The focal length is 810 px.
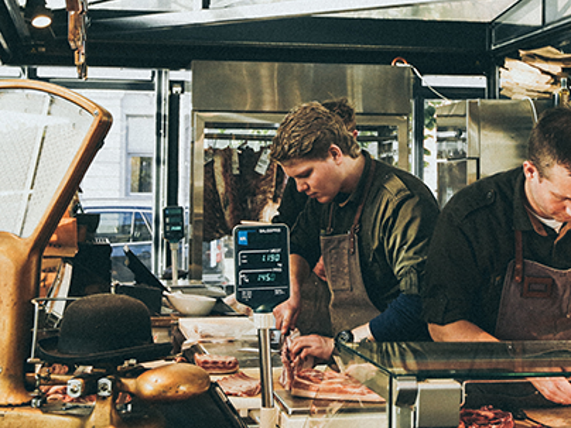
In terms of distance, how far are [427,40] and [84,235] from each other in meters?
4.41

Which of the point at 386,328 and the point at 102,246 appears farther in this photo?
the point at 102,246

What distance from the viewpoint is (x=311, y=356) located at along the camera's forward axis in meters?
2.32

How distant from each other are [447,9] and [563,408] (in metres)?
6.35

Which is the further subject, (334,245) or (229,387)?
(334,245)

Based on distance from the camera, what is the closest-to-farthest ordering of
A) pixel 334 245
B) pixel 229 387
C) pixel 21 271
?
pixel 21 271 < pixel 229 387 < pixel 334 245

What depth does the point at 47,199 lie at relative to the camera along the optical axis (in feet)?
6.41

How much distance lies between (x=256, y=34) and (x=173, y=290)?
2.88 m

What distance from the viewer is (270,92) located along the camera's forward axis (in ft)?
21.8

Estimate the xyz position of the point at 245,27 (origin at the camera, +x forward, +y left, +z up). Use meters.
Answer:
(7.43, 0.36, 1.71)

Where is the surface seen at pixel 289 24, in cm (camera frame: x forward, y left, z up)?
(743, -4, 173)

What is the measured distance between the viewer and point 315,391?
6.31ft

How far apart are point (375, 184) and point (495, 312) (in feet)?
2.32

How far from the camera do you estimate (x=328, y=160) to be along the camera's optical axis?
2.99 m

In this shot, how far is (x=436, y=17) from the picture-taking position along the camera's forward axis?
772 centimetres

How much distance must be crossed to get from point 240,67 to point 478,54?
2567 mm

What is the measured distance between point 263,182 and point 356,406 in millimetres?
5057

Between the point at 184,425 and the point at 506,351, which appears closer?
the point at 506,351

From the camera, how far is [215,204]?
660 cm

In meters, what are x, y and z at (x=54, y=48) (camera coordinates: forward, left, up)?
(7.47, 2.09, 1.50)

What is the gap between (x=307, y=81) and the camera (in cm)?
673

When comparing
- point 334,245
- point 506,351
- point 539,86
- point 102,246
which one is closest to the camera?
point 506,351

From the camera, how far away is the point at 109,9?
7287mm
